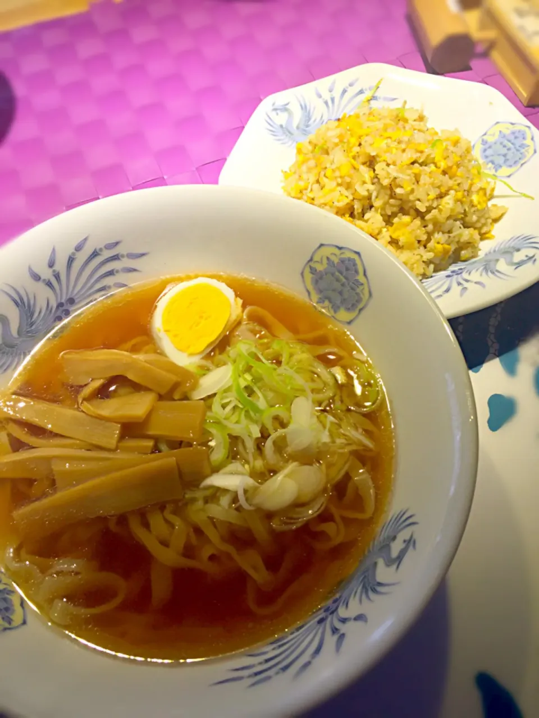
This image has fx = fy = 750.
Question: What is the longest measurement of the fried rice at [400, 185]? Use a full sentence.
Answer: The longest measurement of the fried rice at [400, 185] is around 11.8 centimetres.

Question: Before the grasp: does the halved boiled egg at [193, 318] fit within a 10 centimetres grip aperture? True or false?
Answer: True.

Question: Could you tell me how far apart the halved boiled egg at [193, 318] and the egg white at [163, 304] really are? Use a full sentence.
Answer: In the real scene, the halved boiled egg at [193, 318] and the egg white at [163, 304] are separated by 1.7 centimetres, point to point.

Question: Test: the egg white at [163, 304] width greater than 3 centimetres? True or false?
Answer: True.

